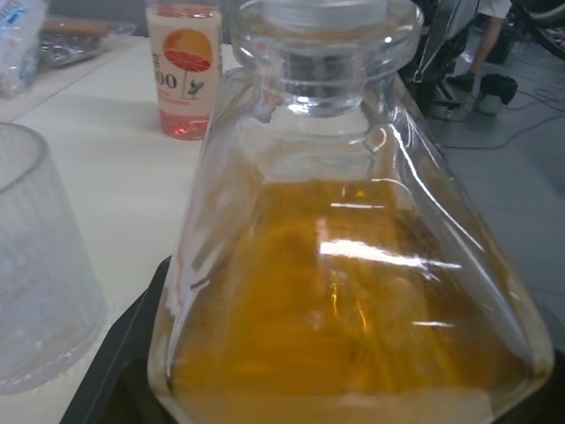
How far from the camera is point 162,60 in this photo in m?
0.30

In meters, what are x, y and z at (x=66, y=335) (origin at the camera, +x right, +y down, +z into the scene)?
(-0.091, 0.053, 0.146)

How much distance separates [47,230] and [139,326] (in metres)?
0.09

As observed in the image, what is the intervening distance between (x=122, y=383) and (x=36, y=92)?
1.451ft

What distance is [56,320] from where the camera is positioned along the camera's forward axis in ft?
0.46

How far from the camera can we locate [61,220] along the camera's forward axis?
5.15 inches

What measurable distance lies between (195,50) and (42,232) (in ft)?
0.73

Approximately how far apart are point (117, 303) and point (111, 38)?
0.50 m

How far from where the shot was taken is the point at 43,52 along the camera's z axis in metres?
0.42

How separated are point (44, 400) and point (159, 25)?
269 mm

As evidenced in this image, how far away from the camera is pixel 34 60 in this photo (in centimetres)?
38.9

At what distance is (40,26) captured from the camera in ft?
1.26

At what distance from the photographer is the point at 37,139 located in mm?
137

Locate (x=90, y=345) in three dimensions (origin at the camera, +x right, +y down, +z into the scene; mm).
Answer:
(-88, 63, 161)

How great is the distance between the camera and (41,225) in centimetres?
12.1

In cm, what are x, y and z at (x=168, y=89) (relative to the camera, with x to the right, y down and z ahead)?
(-10.1, -10.8, 31.0)

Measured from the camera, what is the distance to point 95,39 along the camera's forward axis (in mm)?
496

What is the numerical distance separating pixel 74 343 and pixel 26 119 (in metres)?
0.28
